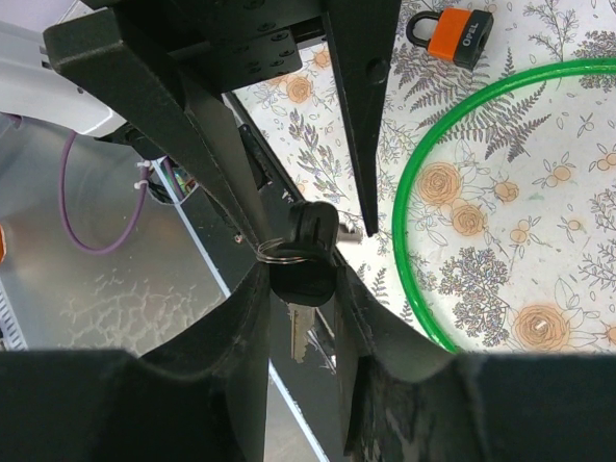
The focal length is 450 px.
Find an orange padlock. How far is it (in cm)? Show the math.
Location: (460, 35)
Endpoints: (414, 15), (485, 44)
Size in pixels = sqrt((485 - 414)**2 + (44 - 15)**2) = 77 px
Physical size ~ 7.1 cm
Depth = focal length * physical size / size in pixels = 450 * 7.1 / 77 = 41.5 cm
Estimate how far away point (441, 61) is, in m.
0.408
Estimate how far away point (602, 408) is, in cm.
3.1
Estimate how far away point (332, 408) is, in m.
0.438
